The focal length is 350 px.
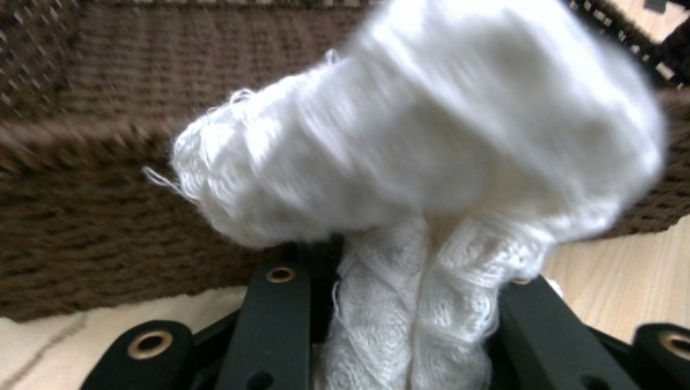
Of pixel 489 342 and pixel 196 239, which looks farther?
pixel 196 239

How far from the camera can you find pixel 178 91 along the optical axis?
247mm

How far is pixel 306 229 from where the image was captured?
2.50 inches

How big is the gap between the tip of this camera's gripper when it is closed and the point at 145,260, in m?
0.095

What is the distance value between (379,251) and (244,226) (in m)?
0.026

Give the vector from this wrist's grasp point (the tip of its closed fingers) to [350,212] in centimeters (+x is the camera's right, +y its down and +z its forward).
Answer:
(-0.9, -0.4, -5.2)

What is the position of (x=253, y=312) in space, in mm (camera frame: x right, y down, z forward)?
(-16, 21, 63)

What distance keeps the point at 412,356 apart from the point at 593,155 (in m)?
0.047

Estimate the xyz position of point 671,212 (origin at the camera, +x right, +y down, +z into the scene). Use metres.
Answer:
(0.190, 0.010, 0.202)

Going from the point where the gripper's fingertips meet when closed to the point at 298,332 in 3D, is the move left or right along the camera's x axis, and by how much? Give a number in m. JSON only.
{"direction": "left", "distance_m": 0.018}

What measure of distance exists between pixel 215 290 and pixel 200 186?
0.419 ft

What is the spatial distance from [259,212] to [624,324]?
21.7 cm

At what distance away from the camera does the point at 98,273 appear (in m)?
0.140

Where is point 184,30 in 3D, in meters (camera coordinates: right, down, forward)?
(-0.129, -0.134, 0.286)

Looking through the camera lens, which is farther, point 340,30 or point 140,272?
point 340,30

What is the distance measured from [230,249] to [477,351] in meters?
0.098

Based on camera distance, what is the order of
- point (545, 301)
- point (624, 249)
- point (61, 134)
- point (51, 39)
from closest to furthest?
point (545, 301)
point (61, 134)
point (624, 249)
point (51, 39)

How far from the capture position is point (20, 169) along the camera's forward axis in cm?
9.2

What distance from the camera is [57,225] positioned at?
0.112 metres

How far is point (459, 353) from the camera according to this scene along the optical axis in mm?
65

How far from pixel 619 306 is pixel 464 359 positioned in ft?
0.604

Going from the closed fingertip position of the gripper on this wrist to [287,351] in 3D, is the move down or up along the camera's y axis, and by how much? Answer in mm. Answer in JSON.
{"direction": "down", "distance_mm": 18}

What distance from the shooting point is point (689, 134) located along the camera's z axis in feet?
0.468

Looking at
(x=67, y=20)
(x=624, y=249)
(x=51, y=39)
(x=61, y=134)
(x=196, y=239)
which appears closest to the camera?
(x=61, y=134)

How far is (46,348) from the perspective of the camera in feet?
0.508

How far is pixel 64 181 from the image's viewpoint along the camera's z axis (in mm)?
98

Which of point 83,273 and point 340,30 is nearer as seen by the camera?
point 83,273
